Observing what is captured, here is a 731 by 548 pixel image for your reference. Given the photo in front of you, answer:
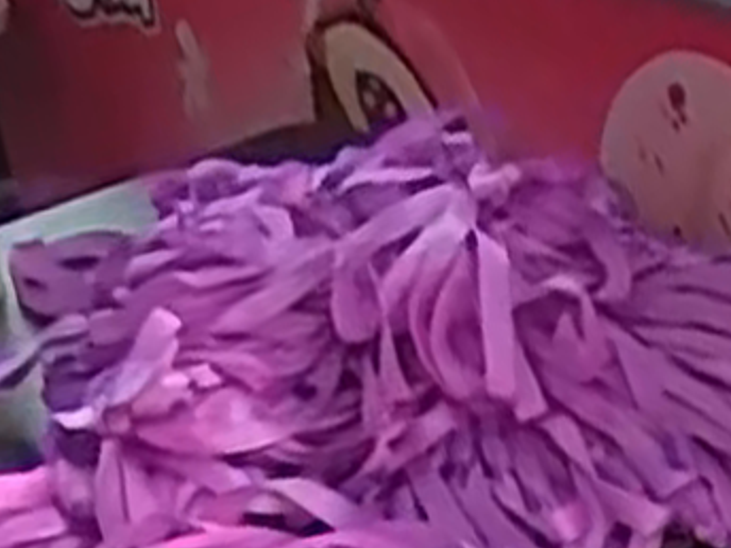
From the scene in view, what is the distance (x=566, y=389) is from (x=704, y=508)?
63mm

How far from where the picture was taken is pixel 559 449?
52.5cm

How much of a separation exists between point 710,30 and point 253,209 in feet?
0.820

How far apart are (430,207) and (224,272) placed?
0.078 metres

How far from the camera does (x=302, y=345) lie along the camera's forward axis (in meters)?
0.576

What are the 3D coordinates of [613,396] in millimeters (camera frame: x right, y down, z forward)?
(80, 39, 540)

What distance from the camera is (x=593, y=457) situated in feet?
1.689

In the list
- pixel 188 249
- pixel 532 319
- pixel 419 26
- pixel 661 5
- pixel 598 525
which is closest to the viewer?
pixel 598 525

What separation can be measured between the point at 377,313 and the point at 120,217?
229 mm

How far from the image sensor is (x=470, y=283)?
554 mm

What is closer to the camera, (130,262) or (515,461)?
(515,461)

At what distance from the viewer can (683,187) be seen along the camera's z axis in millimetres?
716

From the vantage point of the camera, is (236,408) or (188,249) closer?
(236,408)

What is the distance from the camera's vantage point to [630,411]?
1.761 feet

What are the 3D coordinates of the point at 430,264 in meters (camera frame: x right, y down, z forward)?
(0.021, -0.003, 0.555)

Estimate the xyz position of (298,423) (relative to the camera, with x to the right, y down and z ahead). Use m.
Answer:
(-0.022, 0.049, 0.558)

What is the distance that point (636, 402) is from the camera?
1.774 feet

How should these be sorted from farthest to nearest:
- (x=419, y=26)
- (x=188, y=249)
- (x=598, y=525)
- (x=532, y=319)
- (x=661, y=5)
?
(x=419, y=26) → (x=661, y=5) → (x=188, y=249) → (x=532, y=319) → (x=598, y=525)

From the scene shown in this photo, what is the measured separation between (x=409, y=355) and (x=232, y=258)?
0.255ft

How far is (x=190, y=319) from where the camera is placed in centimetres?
58.8

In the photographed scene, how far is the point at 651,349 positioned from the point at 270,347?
0.423ft

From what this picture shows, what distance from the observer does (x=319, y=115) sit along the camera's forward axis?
96.7 cm
